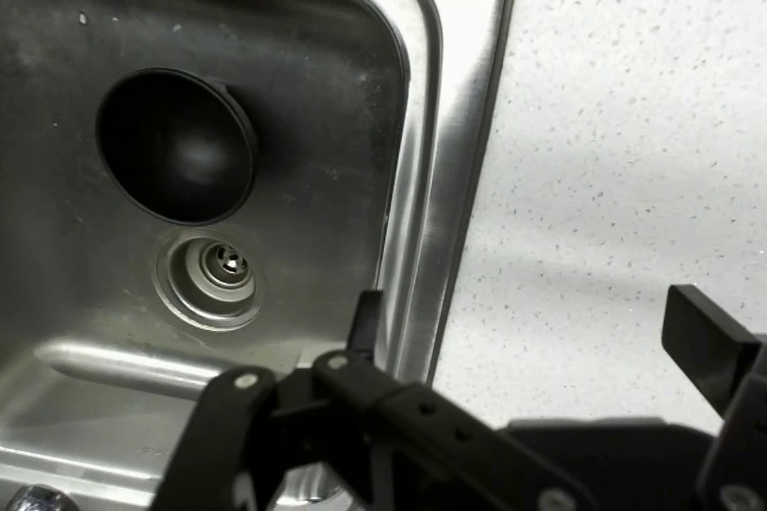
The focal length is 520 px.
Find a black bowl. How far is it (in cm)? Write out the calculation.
Location: (174, 148)
Edges: (127, 192), (228, 99)
Size in the image = sqrt((228 - 127)**2 + (192 - 99)**2) = 137 px
Physical size ~ 10.8 cm
Depth = focal length * physical size / size in the image = 520 * 10.8 / 137 = 41.0 cm
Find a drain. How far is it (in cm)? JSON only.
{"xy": [211, 284], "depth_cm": 52.9}
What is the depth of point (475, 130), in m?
0.305
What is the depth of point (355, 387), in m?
0.106
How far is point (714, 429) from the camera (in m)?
0.388
